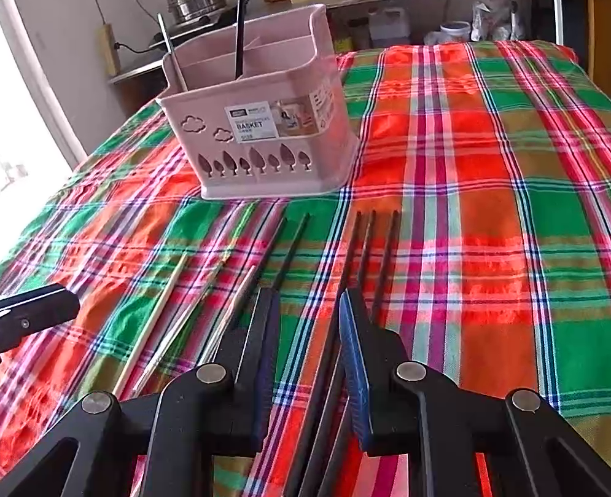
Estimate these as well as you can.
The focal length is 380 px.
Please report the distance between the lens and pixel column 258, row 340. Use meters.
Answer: 0.094 m
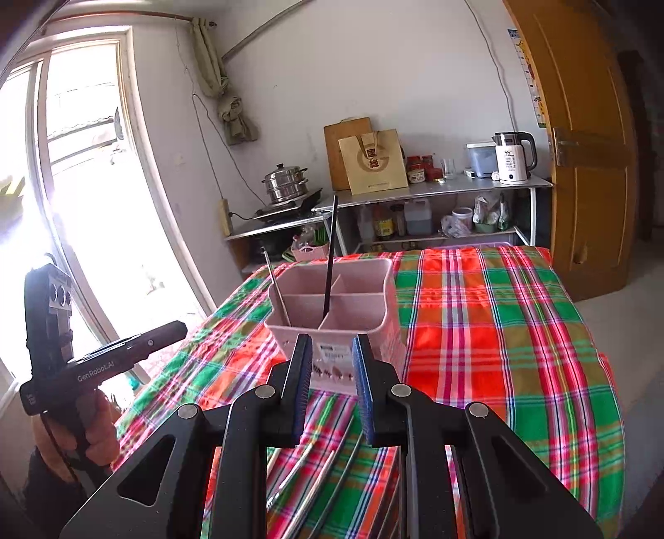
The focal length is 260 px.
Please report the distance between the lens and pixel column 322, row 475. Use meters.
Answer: 0.208 m
